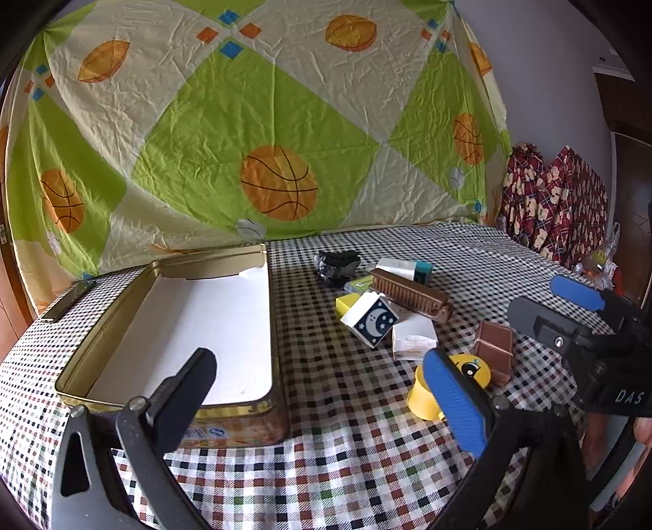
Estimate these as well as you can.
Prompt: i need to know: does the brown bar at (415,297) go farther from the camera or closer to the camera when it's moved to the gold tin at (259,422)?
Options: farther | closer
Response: closer

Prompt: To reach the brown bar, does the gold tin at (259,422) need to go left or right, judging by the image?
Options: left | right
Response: right

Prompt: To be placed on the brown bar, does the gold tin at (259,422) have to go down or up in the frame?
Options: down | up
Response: up

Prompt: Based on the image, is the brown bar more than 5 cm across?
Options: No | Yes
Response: No

